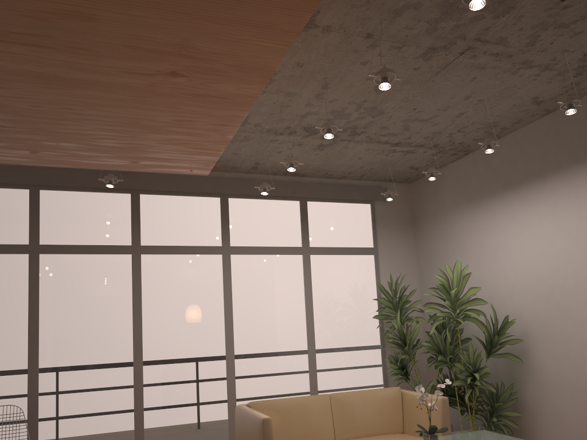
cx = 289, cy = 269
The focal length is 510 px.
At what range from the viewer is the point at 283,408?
15.4 feet

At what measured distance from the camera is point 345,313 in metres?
6.41

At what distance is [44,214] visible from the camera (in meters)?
5.35

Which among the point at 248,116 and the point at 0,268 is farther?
the point at 0,268

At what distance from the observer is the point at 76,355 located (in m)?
5.28

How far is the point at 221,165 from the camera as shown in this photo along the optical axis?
584cm

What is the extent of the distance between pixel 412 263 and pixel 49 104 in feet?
17.4

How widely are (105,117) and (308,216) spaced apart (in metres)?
3.97

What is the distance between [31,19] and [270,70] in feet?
3.07

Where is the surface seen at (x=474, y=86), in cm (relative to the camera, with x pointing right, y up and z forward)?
(153, 151, 418)

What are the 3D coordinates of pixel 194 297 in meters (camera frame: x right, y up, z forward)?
(-1.09, -0.32, 5.78)

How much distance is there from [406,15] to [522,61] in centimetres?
121

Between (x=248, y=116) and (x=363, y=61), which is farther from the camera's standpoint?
(x=248, y=116)

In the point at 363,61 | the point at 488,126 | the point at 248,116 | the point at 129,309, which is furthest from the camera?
the point at 129,309

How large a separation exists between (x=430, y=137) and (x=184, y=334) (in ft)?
11.1

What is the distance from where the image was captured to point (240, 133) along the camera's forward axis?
194 inches

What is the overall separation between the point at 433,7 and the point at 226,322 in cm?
390

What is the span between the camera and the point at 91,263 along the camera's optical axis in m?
5.44

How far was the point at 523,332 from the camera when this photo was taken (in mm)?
5164

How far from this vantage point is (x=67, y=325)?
17.4ft

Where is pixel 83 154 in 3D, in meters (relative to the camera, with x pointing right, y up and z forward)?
(-1.27, 0.71, 3.12)

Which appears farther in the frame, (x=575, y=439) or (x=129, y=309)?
(x=129, y=309)

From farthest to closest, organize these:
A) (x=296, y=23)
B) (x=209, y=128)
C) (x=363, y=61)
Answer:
(x=363, y=61) > (x=209, y=128) > (x=296, y=23)
